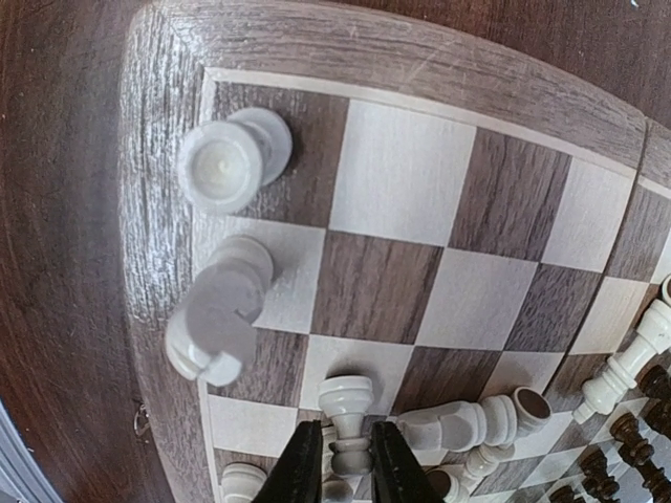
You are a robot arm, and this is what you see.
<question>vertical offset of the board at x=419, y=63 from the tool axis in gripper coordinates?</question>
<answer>It's 9.6 cm up.</answer>
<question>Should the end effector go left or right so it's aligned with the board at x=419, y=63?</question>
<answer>I'd say right.</answer>
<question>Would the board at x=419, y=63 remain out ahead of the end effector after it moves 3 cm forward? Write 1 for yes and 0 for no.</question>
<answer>0</answer>
